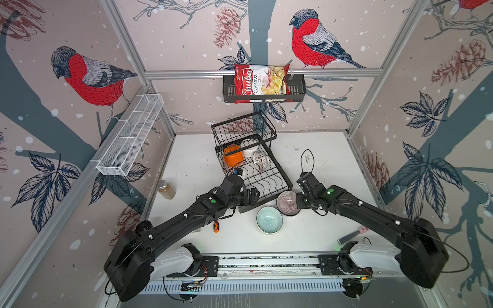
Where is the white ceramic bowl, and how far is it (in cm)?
(250, 152), 104.9 cm
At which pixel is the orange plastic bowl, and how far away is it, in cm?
(233, 156), 99.3 cm
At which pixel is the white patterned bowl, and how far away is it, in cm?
(261, 161), 95.2 cm
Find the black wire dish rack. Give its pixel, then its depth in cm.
(242, 148), 82.5 cm
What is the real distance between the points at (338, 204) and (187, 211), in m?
0.446
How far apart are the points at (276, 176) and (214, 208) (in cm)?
49.6
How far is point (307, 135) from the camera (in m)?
1.223
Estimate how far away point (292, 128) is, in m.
1.257
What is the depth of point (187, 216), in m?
0.513
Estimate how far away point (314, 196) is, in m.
0.660
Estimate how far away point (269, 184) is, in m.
0.961
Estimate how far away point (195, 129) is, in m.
1.237
